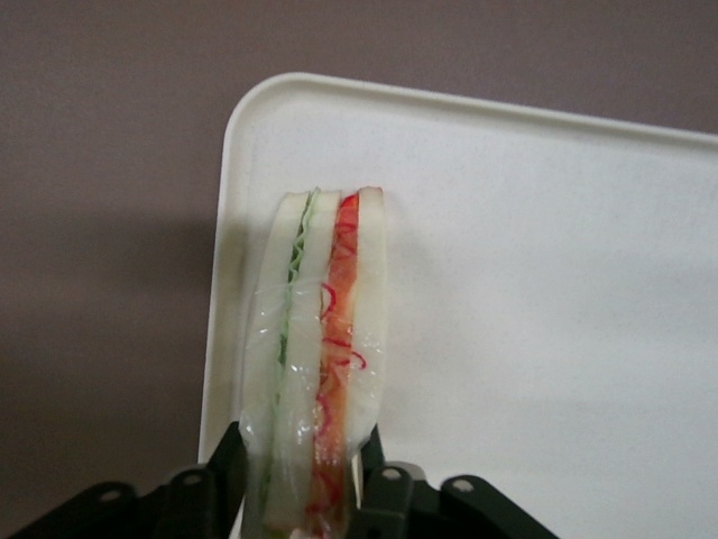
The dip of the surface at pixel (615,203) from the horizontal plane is 0 deg.
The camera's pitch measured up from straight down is 8 deg.
